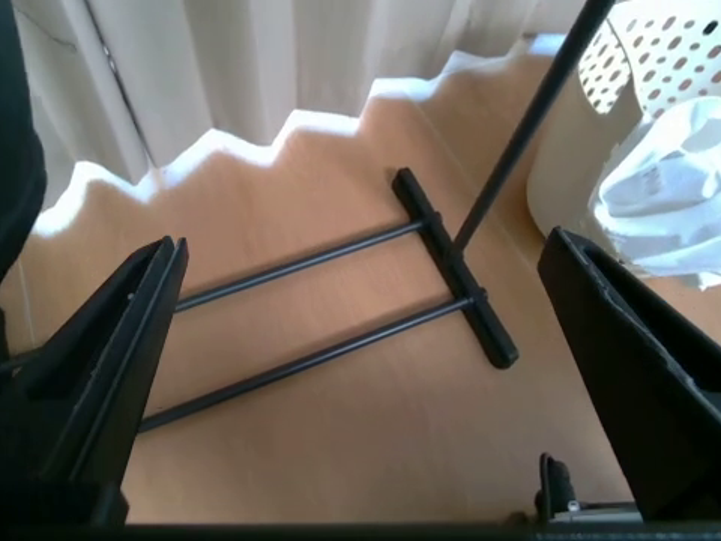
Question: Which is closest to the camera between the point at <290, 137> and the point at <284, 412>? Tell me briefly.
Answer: Should be the point at <284, 412>.

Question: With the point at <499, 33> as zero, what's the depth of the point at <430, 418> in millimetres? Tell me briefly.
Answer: -305 mm.

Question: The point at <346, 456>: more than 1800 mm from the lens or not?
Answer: No

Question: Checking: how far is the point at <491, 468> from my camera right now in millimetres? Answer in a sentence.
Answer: It's 742 mm away.

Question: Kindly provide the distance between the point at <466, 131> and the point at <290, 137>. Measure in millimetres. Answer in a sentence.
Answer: I get 372 mm.

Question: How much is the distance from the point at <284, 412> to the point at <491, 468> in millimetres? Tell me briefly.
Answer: Straight line: 319 mm.

